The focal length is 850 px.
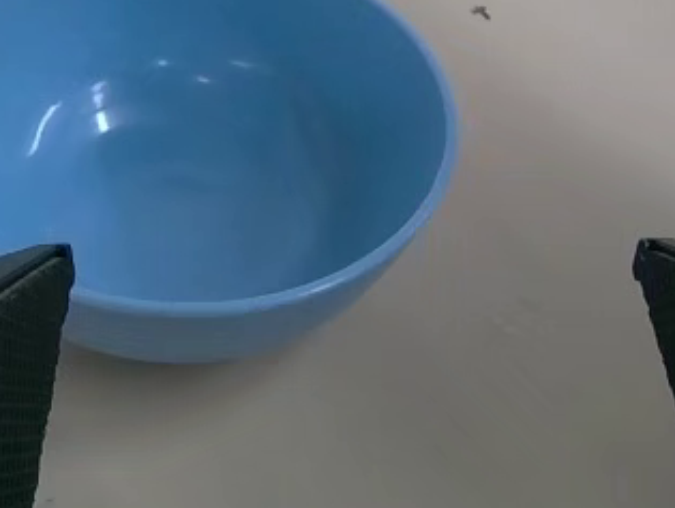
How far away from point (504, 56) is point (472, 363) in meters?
0.138

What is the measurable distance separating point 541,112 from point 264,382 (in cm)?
14.9

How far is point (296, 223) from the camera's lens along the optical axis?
0.236m

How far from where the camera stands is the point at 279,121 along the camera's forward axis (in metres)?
0.248

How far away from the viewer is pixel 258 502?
0.639 ft

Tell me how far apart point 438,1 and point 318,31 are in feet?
0.361

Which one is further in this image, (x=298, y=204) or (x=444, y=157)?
(x=298, y=204)

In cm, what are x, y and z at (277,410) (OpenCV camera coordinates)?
(-1.5, 3.8, 21.1)

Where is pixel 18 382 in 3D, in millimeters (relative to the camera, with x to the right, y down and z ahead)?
(-32, 13, 83)

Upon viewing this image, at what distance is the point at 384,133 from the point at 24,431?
0.509 ft

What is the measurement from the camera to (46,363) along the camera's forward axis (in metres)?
0.093

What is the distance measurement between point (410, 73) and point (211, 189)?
0.215 feet

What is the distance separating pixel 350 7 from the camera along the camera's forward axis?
229 mm

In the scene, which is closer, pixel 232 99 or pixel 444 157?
pixel 444 157

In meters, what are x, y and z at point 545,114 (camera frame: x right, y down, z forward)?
(0.073, -0.049, 0.300)

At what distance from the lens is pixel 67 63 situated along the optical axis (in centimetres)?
23.9

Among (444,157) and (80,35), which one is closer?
(444,157)

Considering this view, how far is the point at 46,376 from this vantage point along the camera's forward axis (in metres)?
0.093

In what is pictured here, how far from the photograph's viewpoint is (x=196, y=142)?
0.247 meters

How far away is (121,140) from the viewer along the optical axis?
245mm

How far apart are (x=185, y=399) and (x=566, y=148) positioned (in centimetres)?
15.9
